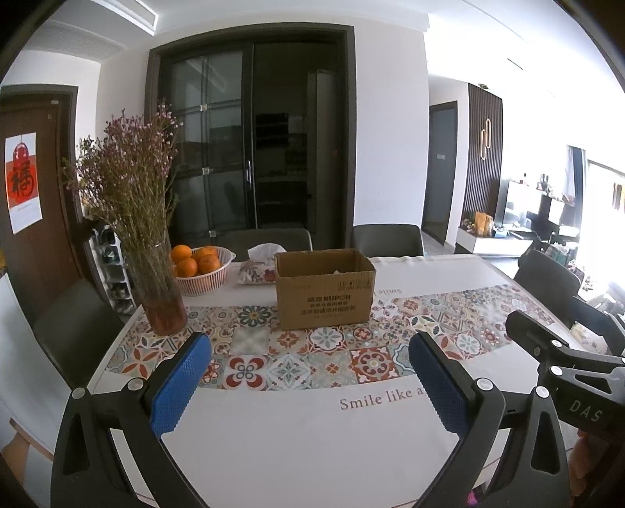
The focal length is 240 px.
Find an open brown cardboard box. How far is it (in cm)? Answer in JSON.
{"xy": [324, 289], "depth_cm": 54.9}
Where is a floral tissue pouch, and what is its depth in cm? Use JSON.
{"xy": [256, 270], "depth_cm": 78.2}
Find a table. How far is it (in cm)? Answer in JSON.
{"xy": [313, 449], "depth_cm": 31.4}
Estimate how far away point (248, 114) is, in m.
1.451
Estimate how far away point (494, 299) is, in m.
0.672
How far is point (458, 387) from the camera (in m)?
0.067
